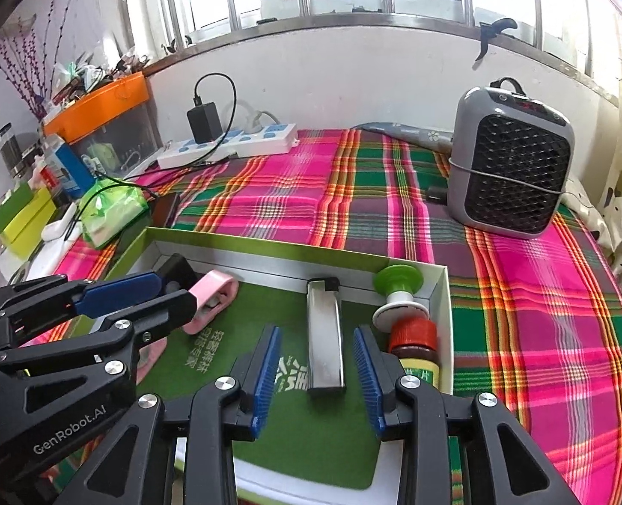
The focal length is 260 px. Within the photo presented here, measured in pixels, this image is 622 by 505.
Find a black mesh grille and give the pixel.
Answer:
[510,167]

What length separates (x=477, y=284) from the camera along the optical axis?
0.17 metres

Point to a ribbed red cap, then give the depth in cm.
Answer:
[412,331], 12.4 cm

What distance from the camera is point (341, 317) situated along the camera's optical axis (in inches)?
6.48

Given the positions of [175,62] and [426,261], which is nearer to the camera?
[426,261]

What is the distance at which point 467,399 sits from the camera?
6.7 centimetres

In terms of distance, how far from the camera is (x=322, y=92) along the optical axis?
0.40 meters

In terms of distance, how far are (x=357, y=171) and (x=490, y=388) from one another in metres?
0.27

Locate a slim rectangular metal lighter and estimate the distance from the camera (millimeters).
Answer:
(325, 334), 147 millimeters

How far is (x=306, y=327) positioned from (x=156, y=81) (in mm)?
619

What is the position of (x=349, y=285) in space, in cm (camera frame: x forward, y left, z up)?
(17.6, -2.6, -2.2)

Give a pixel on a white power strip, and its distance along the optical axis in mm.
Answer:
(230, 144), 371 mm

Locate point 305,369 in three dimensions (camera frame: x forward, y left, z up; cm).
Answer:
(14.2, 0.3, -6.7)

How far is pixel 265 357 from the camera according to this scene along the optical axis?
91mm

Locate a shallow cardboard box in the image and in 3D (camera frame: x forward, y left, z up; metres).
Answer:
(442, 304), at (0.134, -0.075, -0.029)

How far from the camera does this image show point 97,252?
26.1 centimetres

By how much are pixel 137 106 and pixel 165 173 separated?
229 mm

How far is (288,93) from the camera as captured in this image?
416 millimetres

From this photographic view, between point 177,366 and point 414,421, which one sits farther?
point 177,366

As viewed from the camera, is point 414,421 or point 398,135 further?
point 398,135

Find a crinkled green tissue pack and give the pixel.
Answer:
(113, 210)

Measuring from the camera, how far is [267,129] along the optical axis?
15.32 inches

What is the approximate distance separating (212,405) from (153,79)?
0.66 metres
